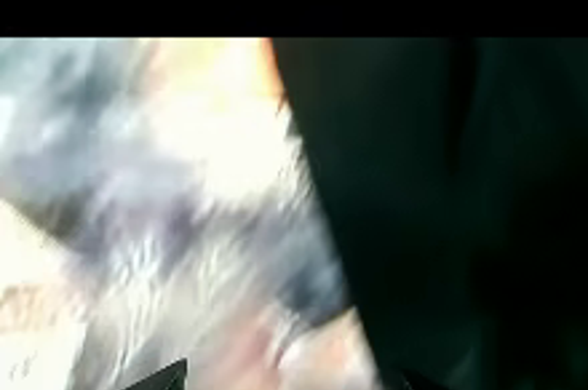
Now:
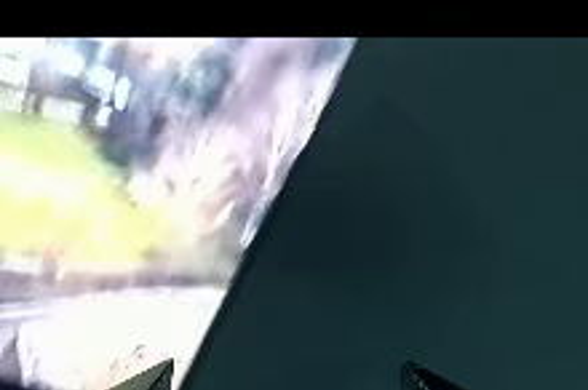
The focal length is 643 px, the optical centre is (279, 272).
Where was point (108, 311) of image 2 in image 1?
out of view
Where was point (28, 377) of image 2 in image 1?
out of view
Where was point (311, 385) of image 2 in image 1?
out of view
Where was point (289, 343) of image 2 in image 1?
out of view
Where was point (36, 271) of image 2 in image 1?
out of view
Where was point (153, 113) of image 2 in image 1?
out of view
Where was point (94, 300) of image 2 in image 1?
out of view
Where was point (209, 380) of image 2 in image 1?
out of view
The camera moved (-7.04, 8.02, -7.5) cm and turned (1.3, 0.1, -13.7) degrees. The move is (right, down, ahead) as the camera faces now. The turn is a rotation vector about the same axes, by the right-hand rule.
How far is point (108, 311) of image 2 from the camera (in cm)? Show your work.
Same point in image 1: out of view, so can't triangulate
Depth ≈ 26.8 cm
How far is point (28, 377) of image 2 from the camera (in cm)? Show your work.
Same point in image 1: out of view, so can't triangulate
Depth ≈ 26.9 cm
